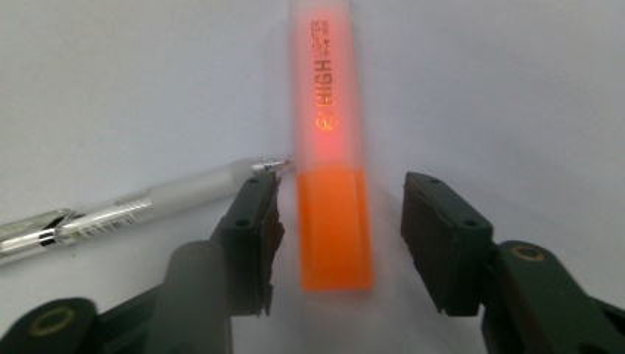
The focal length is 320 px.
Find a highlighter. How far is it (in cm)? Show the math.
Location: (332, 183)
Edges: (297, 147), (362, 143)
Size in pixels = √((362 − 297)² + (147 − 143)²) = 65 px
True size ≈ 2.4 cm
Distance from the camera = focal length × true size ÷ size in pixels = 320 × 2.4 ÷ 65 = 11.8 cm
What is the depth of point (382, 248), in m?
0.12
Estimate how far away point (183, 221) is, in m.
0.12
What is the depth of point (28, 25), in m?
0.15
